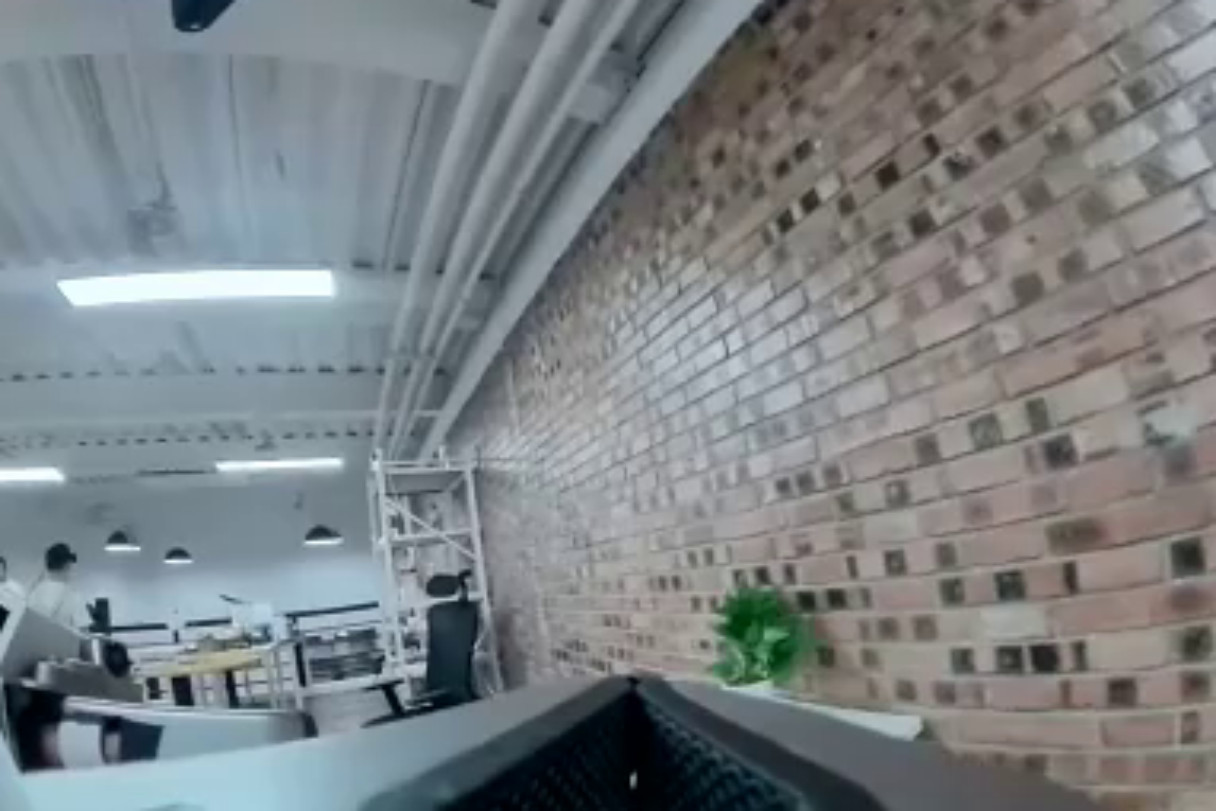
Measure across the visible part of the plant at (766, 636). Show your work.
Actual size ≈ 18.3 cm
Endpoints: (717, 636), (810, 636)
Apparent size = 810 - 717 = 93 px
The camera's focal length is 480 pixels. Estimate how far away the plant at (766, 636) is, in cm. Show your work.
Distance from the camera = focal length * actual size / apparent size = 480 * 18.3 / 93 = 94.5 cm
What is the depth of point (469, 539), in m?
3.064
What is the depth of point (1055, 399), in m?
0.558
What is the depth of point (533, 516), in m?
2.223
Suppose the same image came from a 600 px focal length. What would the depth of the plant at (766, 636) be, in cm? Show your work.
Distance from the camera = focal length * actual size / apparent size = 600 * 18.3 / 93 = 118.1 cm
